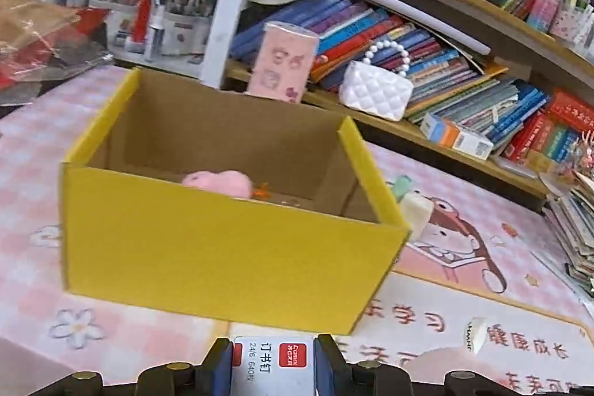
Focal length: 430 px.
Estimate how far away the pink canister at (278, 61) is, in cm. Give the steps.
Real size ≈ 8.3 cm
Edges: (257, 55), (310, 71)
Size in the image = √((310 − 257)² + (71 − 55)²) = 55 px
Distance from the camera = focal length × real size / size in the image = 430 × 8.3 / 55 = 64.9 cm
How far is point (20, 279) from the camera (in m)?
0.306
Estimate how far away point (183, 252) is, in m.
0.293
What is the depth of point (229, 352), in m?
0.126
